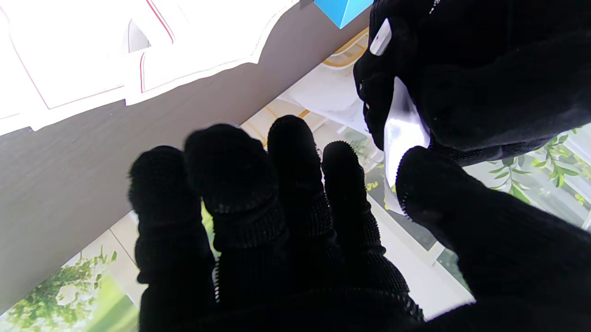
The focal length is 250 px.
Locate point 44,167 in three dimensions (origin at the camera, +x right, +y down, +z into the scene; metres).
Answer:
(-0.249, 0.004, 0.241)

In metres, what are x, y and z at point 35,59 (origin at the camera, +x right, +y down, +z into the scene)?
(-0.177, -0.069, 0.164)

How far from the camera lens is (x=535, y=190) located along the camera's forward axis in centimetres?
46.7

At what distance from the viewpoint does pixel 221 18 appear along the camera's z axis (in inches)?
8.09

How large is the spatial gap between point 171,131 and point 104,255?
0.925 feet

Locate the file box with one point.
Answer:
(344, 9)

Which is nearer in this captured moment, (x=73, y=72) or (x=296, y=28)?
(x=73, y=72)

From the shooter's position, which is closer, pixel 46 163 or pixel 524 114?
pixel 524 114

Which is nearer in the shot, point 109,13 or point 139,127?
point 109,13

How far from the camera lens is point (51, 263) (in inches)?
15.74

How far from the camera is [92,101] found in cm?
22.2

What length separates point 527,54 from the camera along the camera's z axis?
0.233 ft

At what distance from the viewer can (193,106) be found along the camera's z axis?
0.36 m

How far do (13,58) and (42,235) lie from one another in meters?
0.28

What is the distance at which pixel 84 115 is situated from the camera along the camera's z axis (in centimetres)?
23.0

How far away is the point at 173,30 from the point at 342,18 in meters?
0.24

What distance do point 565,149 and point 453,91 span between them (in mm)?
637

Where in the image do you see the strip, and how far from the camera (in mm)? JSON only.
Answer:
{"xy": [401, 133], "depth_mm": 101}

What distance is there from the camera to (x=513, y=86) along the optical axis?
2.74 inches
